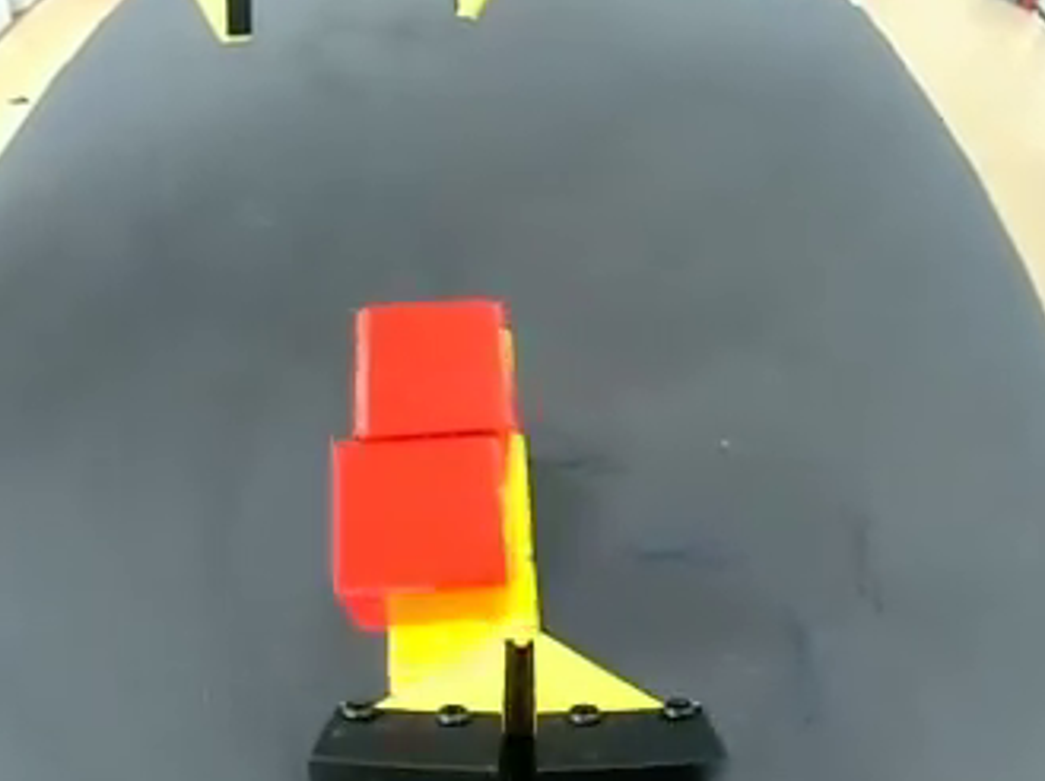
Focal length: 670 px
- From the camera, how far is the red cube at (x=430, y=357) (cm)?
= 13.1
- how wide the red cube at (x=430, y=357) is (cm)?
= 3.0
